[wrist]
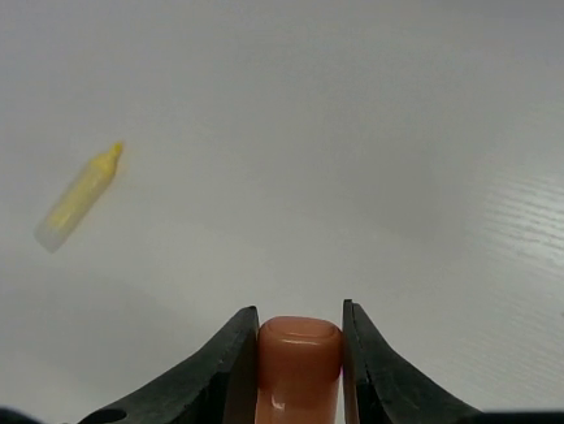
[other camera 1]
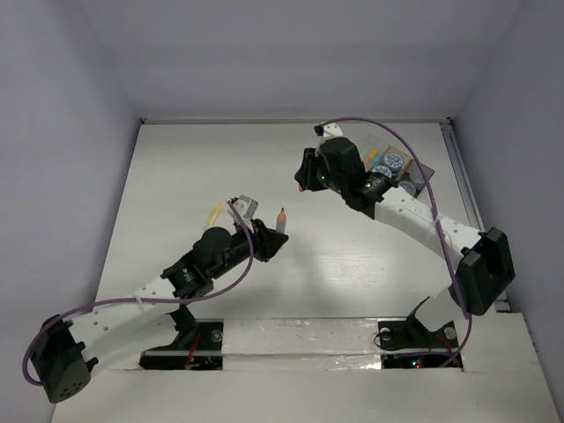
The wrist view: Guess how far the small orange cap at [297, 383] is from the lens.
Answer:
13.6 centimetres
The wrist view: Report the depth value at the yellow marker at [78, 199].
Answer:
42.9 centimetres
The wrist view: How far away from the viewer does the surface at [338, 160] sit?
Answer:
36.1 centimetres
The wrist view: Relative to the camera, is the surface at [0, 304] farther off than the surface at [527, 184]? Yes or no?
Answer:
yes
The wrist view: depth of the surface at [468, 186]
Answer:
32.6 centimetres
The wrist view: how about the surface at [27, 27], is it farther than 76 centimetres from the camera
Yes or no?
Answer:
no
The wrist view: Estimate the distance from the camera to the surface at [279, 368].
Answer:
13.5 centimetres
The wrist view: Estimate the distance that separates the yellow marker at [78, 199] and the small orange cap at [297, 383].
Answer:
34.2 centimetres
